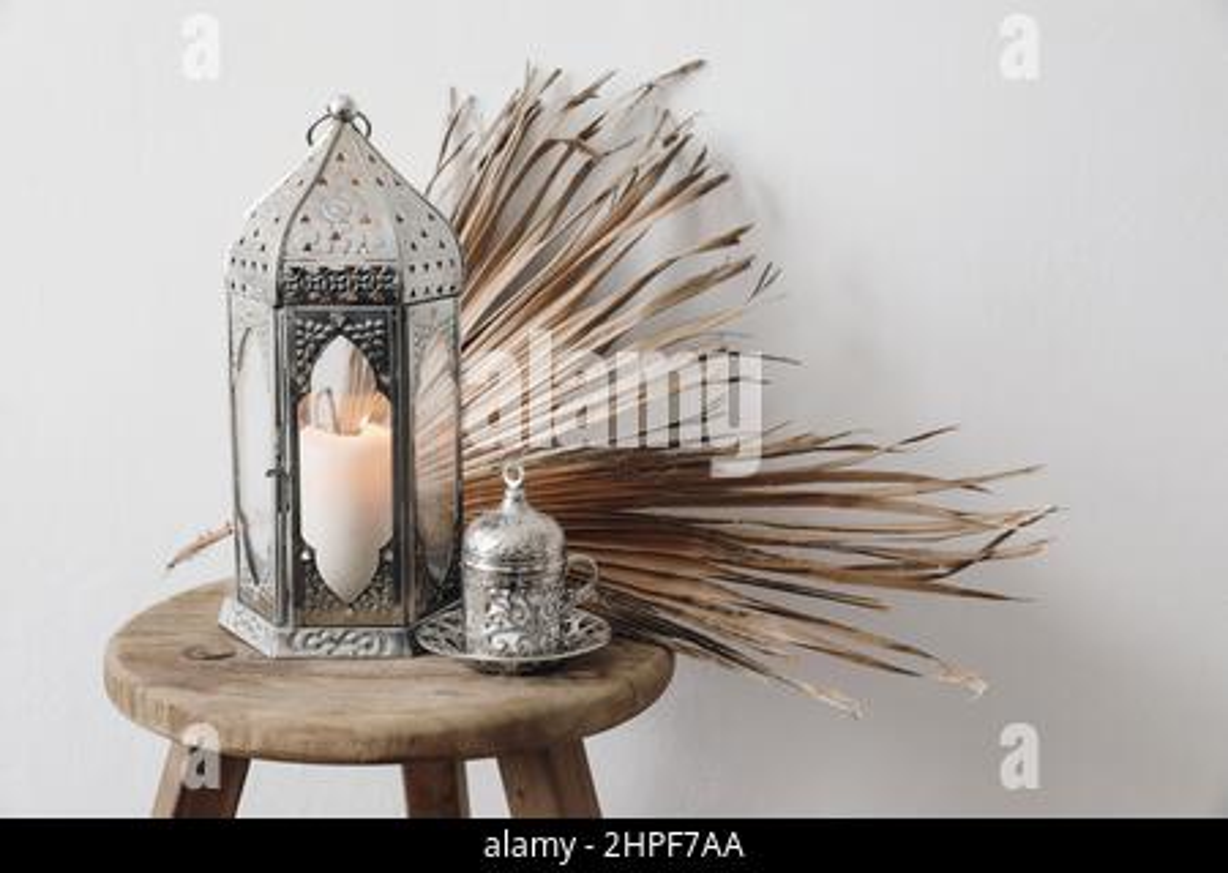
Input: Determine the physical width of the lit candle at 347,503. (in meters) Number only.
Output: 0.05
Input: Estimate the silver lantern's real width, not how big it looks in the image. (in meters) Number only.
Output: 0.13
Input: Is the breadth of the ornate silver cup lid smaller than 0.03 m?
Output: Nope
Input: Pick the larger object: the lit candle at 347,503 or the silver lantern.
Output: silver lantern
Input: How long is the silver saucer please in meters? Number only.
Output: 0.11
